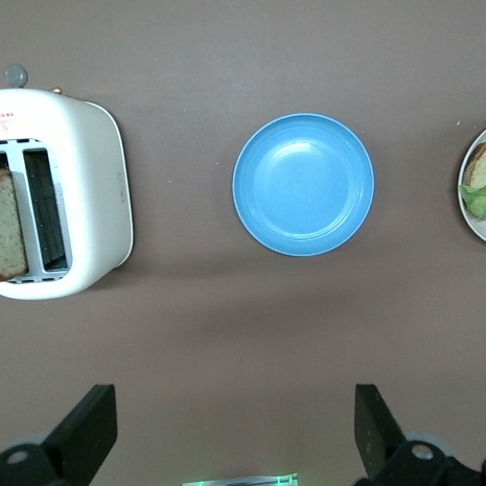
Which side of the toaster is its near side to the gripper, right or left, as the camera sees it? right
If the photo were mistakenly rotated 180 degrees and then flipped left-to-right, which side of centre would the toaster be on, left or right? left
